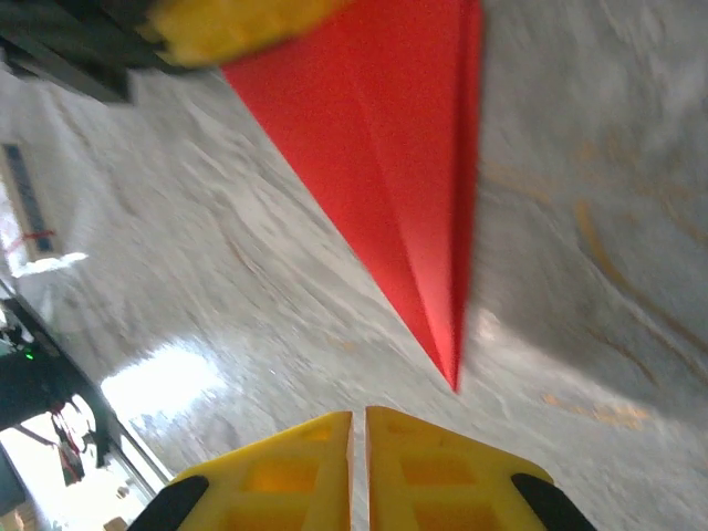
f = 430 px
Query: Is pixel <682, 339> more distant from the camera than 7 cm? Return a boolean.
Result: True
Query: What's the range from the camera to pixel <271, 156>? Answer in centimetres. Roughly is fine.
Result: 15 cm
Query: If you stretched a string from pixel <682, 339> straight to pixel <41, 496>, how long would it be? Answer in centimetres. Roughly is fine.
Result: 72 cm
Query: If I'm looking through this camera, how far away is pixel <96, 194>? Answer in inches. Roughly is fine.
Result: 10 in
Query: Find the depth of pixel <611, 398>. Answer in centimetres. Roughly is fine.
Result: 10 cm
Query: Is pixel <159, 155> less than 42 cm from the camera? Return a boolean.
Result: True
